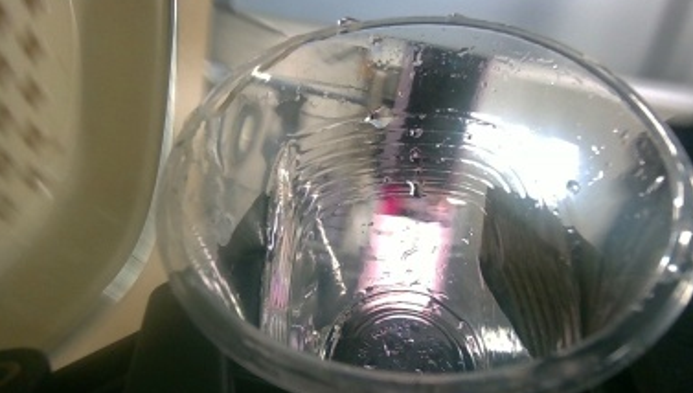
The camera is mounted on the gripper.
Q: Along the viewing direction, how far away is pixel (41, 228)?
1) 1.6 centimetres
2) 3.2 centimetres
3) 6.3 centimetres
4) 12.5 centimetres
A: 4
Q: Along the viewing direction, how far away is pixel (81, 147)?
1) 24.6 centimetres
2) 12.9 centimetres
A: 2
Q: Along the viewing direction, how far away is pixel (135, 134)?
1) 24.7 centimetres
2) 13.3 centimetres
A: 2
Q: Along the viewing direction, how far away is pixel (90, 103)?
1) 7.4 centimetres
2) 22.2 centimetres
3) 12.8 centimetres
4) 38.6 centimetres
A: 3
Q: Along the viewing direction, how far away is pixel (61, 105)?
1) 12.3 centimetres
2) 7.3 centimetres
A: 1
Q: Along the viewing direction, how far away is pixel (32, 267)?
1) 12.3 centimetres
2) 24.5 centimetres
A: 1
